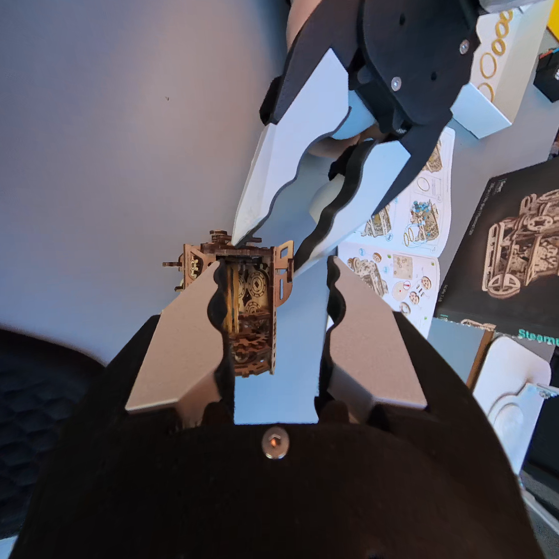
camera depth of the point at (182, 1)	181 mm
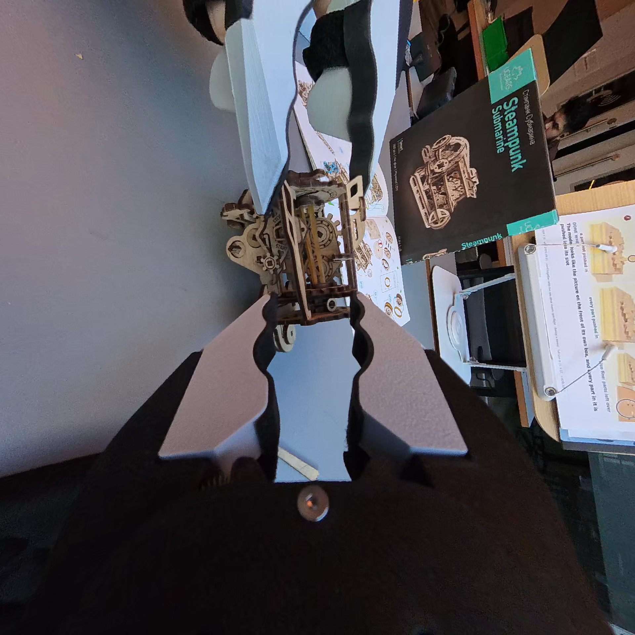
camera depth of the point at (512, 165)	288 mm
